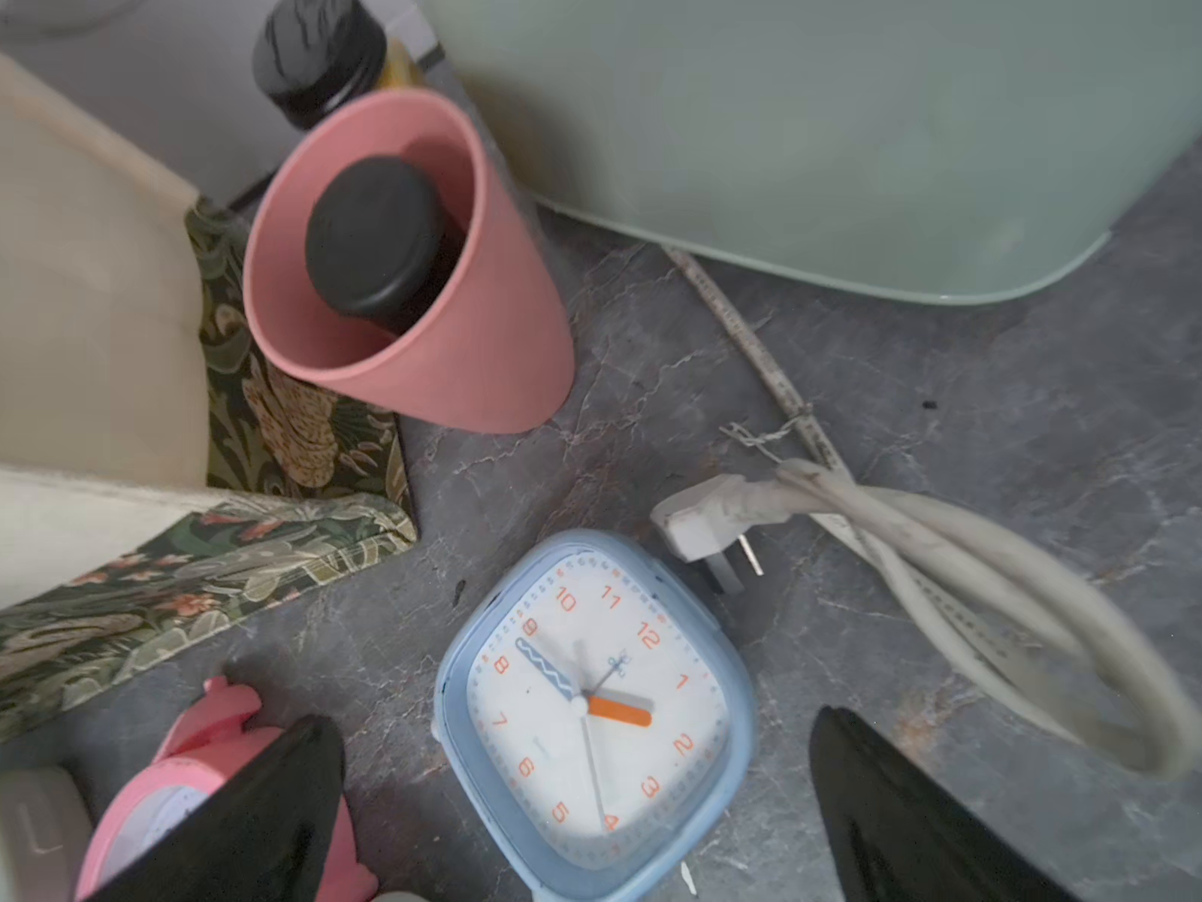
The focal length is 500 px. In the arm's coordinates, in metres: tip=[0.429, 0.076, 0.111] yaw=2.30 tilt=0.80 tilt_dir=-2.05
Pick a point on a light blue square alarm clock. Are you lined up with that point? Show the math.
Light blue square alarm clock: at (596, 718)
Going straight down, the gripper lands at: (658, 681)
Offset right in the picture ≈ -0.021 m
Offset up in the picture ≈ -0.012 m
Picture right, in the arm's axes = (cos(yaw), sin(yaw)) = (cos(2.30), sin(2.30)) = (-0.666, 0.746)
Picture up, in the arm's axes = (-sin(yaw), cos(yaw)) = (-0.746, -0.666)
Move = offset right × picture right + offset up × picture up = -0.021 × (-0.666, 0.746) + (-0.012) × (-0.746, -0.666) = (0.023, -0.008) m
Target = tip + move = (0.429, 0.076) + (0.023, -0.008) = (0.452, 0.068) m
Distance to move = √(0.023² + (-0.008)²) = 0.024 m
Lined up (within 0.02 m)? 0.024 ≥ 0.02, so no
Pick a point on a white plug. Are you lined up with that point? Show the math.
White plug: at (697, 523)
Going straight down, the gripper lands at: (658, 681)
Offset right in the picture ≈ 0.017 m
Offset up in the picture ≈ 0.046 m
Picture right, in the arm's axes = (cos(yaw), sin(yaw)) = (cos(2.30), sin(2.30)) = (-0.666, 0.746)
Picture up, in the arm's axes = (-sin(yaw), cos(yaw)) = (-0.746, -0.666)
Move = offset right × picture right + offset up × picture up = 0.017 × (-0.666, 0.746) + 0.046 × (-0.746, -0.666) = (-0.046, -0.018) m
Target = tip + move = (0.429, 0.076) + (-0.046, -0.018) = (0.383, 0.058) m
Distance to move = √((-0.046)² + (-0.018)²) = 0.049 m
Lined up (within 0.02 m)? 0.049 ≥ 0.02, so no
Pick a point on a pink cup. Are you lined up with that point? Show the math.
Pink cup: at (494, 352)
Going straight down, the gripper lands at: (658, 681)
Offset right in the picture ≈ -0.033 m
Offset up in the picture ≈ 0.087 m
Picture right, in the arm's axes = (cos(yaw), sin(yaw)) = (cos(2.30), sin(2.30)) = (-0.666, 0.746)
Picture up, in the arm's axes = (-sin(yaw), cos(yaw)) = (-0.746, -0.666)
Move = offset right × picture right + offset up × picture up = -0.033 × (-0.666, 0.746) + 0.087 × (-0.746, -0.666) = (-0.043, -0.083) m
Target = tip + move = (0.429, 0.076) + (-0.043, -0.083) = (0.386, -0.007) m
Distance to move = √((-0.043)² + (-0.083)²) = 0.093 m
Lined up (within 0.02 m)? 0.093 ≥ 0.02, so no
